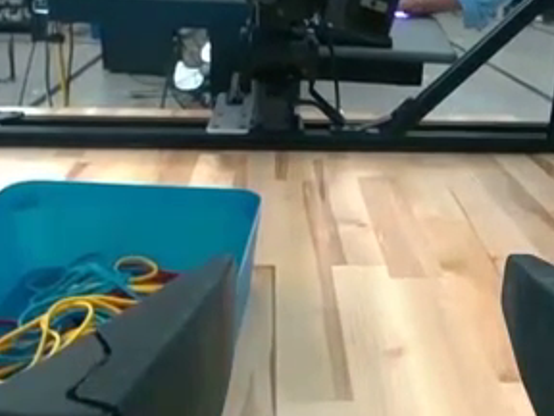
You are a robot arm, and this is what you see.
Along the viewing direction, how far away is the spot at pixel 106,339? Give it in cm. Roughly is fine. Somewhere near 7 cm.
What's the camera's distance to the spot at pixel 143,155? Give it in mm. It's about 667 mm away.
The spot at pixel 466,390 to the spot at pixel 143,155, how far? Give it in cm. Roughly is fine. That's roughly 42 cm.
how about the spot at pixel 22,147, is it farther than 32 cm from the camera yes
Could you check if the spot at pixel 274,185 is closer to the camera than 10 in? no
